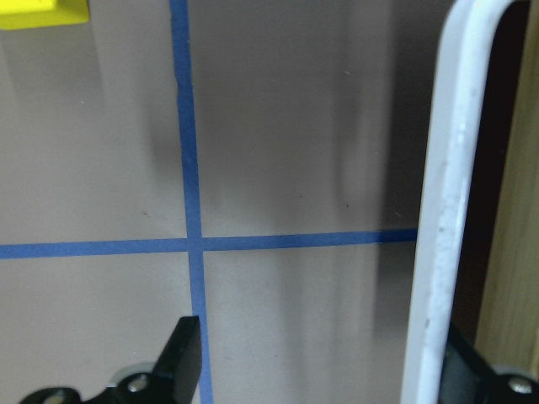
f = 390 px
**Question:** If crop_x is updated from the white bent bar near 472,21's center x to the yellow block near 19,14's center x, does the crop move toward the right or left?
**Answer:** Left.

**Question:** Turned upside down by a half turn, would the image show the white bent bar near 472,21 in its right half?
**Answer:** No.

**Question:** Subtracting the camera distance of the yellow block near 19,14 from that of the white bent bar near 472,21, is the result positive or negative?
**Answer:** Negative.

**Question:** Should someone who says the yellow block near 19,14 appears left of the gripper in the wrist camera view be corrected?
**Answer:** No.

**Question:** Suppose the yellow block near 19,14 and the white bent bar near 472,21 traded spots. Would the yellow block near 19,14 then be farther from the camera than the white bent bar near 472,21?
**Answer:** No.

